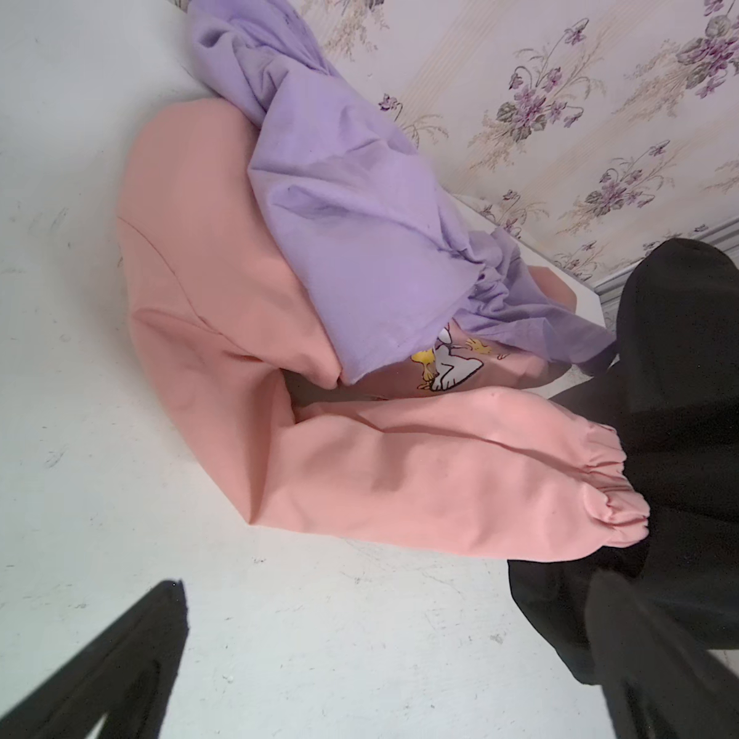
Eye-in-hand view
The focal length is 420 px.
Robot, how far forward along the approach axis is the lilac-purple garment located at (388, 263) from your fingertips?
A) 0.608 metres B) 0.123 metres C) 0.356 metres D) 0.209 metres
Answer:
D
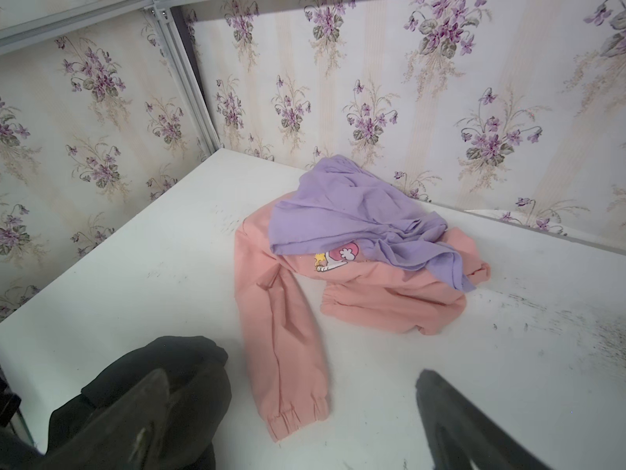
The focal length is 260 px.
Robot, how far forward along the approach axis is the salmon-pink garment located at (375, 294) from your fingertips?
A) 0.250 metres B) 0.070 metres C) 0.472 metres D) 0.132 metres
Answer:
A
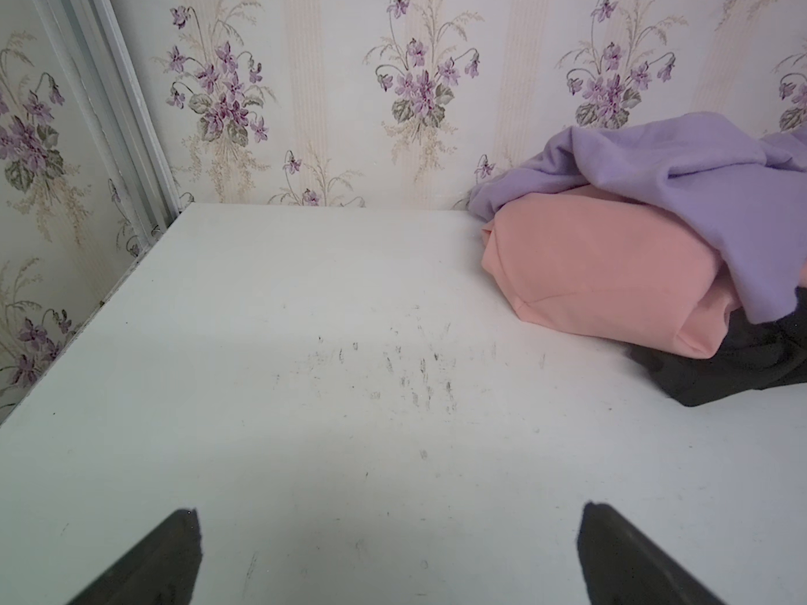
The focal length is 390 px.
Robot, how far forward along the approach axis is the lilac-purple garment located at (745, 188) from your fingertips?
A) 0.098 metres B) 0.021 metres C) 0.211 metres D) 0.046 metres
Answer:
C
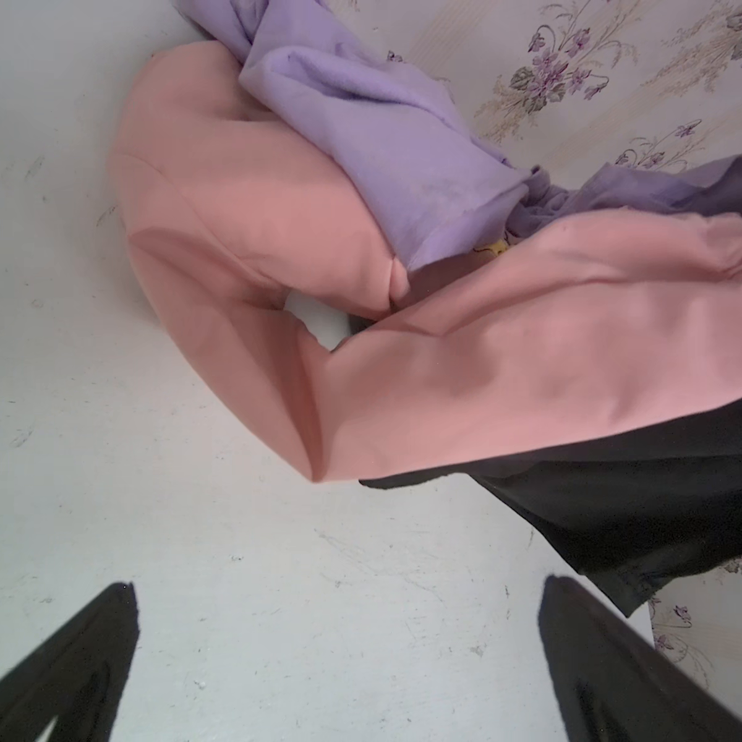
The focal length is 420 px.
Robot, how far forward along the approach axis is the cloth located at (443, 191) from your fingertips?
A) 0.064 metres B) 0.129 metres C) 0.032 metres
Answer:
B
